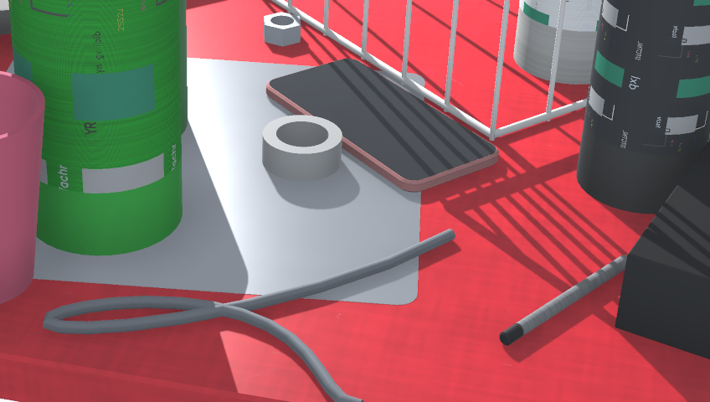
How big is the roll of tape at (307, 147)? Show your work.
True size ≈ 4.7 cm
Opposite edges: (262, 147), (341, 147)
Apparent size = 341 − 262 = 79 px
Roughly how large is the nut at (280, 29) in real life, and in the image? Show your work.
True size ≈ 2.5 cm
Opposite edges: (264, 29), (300, 29)
Apparent size = 300 − 264 = 36 px
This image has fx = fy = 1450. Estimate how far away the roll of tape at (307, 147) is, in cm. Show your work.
Distance from the camera = focal length × true size ÷ apparent size = 1450 × 4.7 ÷ 79 = 86.3 cm
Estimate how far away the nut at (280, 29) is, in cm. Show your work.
Distance from the camera = focal length × true size ÷ apparent size = 1450 × 2.5 ÷ 36 = 100.7 cm
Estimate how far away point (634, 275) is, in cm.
74.0
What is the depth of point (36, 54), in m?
0.738
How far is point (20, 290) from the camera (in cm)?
75.9
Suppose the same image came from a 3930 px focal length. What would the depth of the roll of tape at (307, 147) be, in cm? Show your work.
Distance from the camera = focal length × true size ÷ apparent size = 3930 × 4.7 ÷ 79 = 233.8 cm
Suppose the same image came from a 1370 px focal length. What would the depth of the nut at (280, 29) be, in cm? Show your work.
Distance from the camera = focal length × true size ÷ apparent size = 1370 × 2.5 ÷ 36 = 95.1 cm
